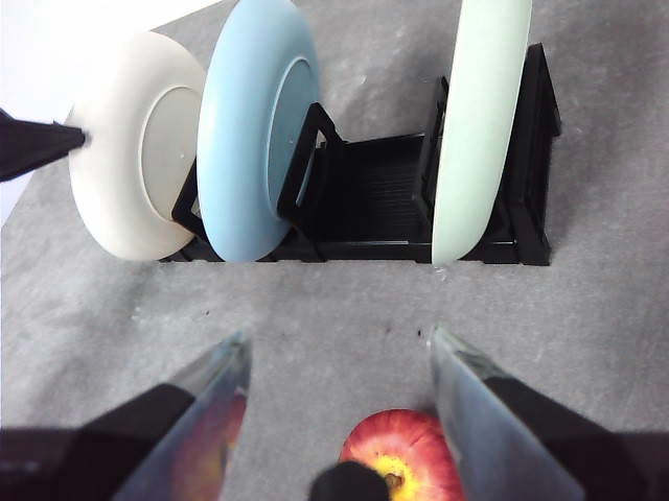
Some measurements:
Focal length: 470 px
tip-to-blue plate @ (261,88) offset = Left 47 mm, up 60 mm and forward 179 mm.
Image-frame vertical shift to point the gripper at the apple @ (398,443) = Down.
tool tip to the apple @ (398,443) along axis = 73 mm.
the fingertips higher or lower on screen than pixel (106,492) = Higher.
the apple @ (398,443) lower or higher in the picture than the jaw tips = Lower.
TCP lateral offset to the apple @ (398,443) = Right 29 mm.
